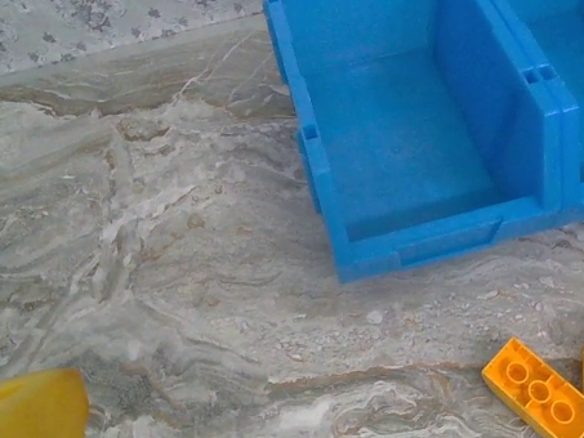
When you look at this picture and think about how far things are from the camera, which would you say is nearer, the surface at (382,388) or the surface at (126,5)?
A) the surface at (382,388)
B) the surface at (126,5)
Answer: A
what is distance between the surface at (552,30) and the surface at (352,47)
A) 19.6 cm
B) 39.2 cm
Answer: A
Distance of the surface at (352,47) from the lens?
A) 71.0 cm
B) 182.7 cm
C) 113.9 cm
D) 44.3 cm
Answer: D
